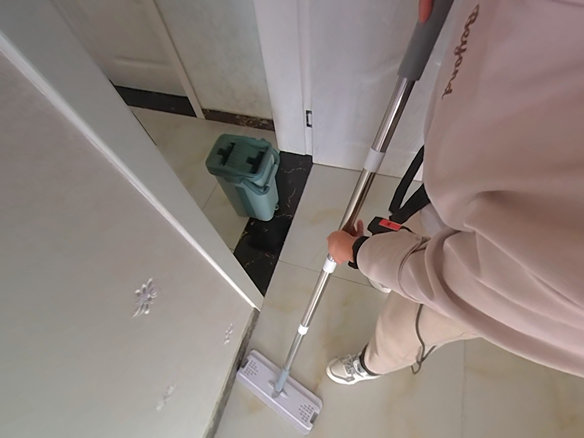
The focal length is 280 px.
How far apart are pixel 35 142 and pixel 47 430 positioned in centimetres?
35.3

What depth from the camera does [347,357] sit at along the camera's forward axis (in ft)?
3.180

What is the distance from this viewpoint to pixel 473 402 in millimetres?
945

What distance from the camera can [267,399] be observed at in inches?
38.69

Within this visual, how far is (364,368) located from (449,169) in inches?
35.09

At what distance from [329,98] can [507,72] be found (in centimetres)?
104.5

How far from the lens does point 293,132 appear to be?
1.379 meters

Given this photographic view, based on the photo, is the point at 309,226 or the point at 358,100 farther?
the point at 309,226

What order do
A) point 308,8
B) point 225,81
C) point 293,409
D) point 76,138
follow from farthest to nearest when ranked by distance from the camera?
point 225,81, point 293,409, point 308,8, point 76,138

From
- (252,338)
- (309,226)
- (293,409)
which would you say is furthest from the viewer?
(309,226)

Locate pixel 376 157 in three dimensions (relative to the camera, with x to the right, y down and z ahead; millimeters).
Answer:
(138, -101, 451)

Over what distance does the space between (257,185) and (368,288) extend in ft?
2.032

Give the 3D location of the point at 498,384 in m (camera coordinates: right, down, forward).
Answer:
(0.714, 0.571, 0.954)

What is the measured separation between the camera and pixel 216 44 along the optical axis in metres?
1.226

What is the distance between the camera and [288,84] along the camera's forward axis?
1162mm

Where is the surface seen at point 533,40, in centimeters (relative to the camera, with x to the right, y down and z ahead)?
(10.6, -7.8, 12.1)

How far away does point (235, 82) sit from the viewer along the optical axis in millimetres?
1397

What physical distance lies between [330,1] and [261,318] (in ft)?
3.731

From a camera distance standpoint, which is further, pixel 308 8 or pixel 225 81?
pixel 225 81

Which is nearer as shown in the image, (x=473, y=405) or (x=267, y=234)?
(x=473, y=405)

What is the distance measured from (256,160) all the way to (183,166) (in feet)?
2.219

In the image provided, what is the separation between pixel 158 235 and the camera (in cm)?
46.7

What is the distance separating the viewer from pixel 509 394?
36.85 inches
